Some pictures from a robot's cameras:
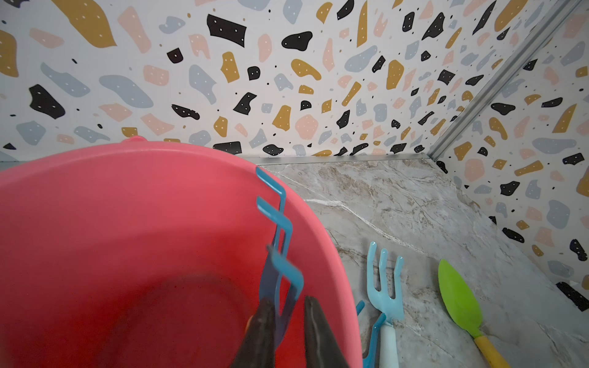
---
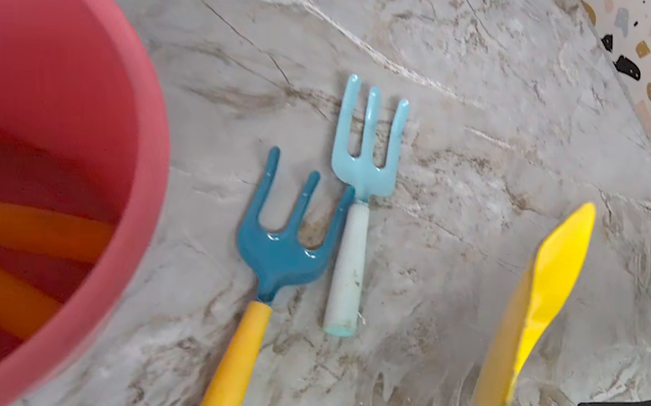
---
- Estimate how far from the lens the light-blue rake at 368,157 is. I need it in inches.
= 16.8
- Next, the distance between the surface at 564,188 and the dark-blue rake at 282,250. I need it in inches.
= 12.7
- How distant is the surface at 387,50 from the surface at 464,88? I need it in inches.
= 3.6
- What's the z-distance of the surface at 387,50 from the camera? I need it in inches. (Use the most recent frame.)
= 18.8
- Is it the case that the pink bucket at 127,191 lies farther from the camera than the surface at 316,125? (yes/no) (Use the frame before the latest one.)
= No.
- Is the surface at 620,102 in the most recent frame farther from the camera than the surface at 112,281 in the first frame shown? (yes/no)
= Yes.
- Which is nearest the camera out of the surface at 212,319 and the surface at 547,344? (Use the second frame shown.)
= surface at 212,319
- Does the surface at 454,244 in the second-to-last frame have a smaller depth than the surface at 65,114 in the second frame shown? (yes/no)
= No.
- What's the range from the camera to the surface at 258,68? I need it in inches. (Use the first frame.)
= 13.0
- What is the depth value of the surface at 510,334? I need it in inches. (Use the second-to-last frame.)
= 13.2
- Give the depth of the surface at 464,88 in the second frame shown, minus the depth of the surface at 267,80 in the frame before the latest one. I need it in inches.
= 5.6
